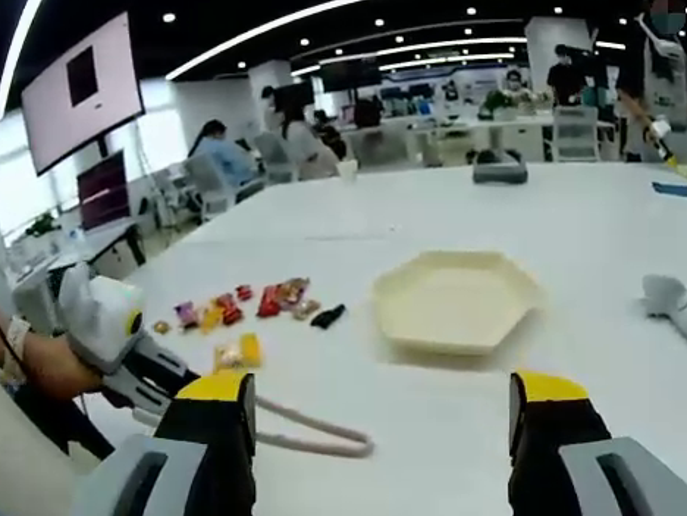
Q: How do point (323, 313) and point (194, 233) compare, which is closer to the camera?
A: point (323, 313)
Q: Estimate the camera's range to point (354, 491).
A: roughly 19.9 centimeters
Q: Quick one: point (460, 224) nearer the lens than point (251, 366)?
A: no
